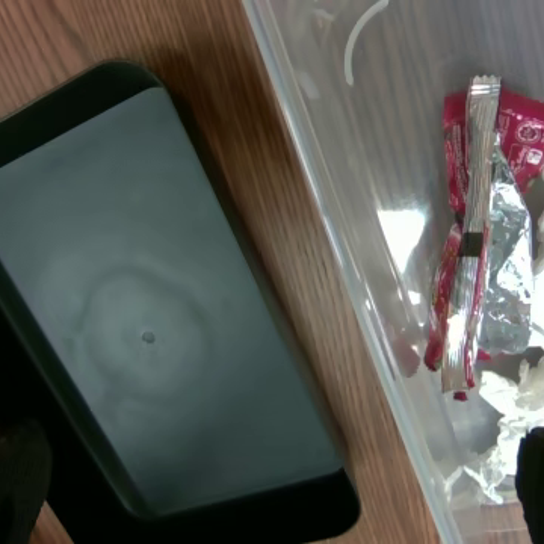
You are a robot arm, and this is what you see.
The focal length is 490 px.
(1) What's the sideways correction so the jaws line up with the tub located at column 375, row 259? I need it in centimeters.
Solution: 4.9 centimeters to the right, more or less.
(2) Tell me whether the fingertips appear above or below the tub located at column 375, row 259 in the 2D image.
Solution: In the 2D image, the fingertips are below the tub located at column 375, row 259.
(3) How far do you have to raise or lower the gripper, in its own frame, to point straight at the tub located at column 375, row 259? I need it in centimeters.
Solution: Move 3.7 centimeters down.
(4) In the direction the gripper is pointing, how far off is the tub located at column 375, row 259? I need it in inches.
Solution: Estimated 6.6 inches.
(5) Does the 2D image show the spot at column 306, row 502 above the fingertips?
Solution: No.
